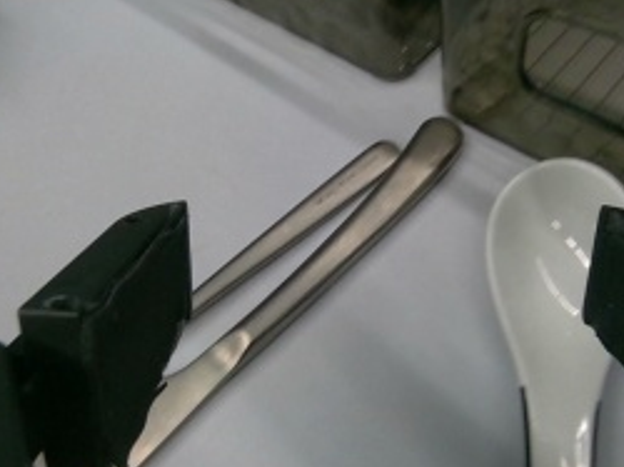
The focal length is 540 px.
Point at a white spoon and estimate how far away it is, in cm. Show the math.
Pixel: (545, 211)
Edges: (529, 421), (568, 160)
Span in pixels = sqrt((568 - 529)^2 + (421 - 160)^2) = 264 px
Real span: about 7.4 cm
Distance = focal length * real span / span in pixels = 540 * 7.4 / 264 = 15.1 cm
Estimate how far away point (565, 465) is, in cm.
12.5
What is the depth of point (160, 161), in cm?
22.2
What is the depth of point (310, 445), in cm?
15.0
